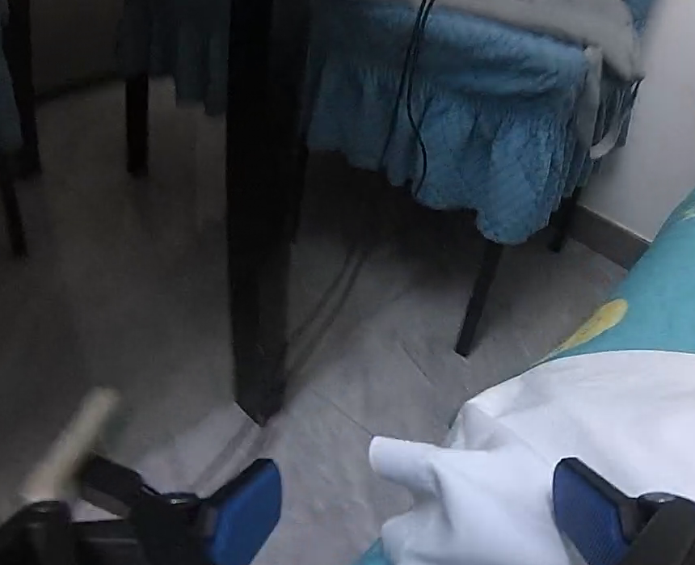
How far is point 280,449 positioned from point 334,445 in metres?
0.060

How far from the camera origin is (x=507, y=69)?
571mm

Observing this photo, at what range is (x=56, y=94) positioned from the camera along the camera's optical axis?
1.300 metres

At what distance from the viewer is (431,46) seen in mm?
598

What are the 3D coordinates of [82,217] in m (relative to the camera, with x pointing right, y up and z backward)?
(-0.461, 0.118, -0.972)

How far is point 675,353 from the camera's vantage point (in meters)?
0.244

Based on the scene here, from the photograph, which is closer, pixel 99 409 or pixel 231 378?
pixel 99 409

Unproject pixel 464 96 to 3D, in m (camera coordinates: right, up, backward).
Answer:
(0.121, 0.201, -0.617)

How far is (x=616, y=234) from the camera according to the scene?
3.249 ft

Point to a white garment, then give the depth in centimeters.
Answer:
(666, 440), 19.2 centimeters

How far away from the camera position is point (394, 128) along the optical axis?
679 millimetres

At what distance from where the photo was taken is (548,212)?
65.9 centimetres

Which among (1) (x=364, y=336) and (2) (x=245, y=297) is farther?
(1) (x=364, y=336)

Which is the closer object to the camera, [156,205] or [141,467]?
[141,467]

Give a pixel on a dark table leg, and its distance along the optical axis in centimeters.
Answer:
(271,149), 47.9 centimeters

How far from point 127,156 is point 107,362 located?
49.3 centimetres

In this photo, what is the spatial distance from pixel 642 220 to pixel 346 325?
1.770ft

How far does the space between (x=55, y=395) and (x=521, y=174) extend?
1.986 ft

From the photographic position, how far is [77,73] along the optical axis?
1.292m
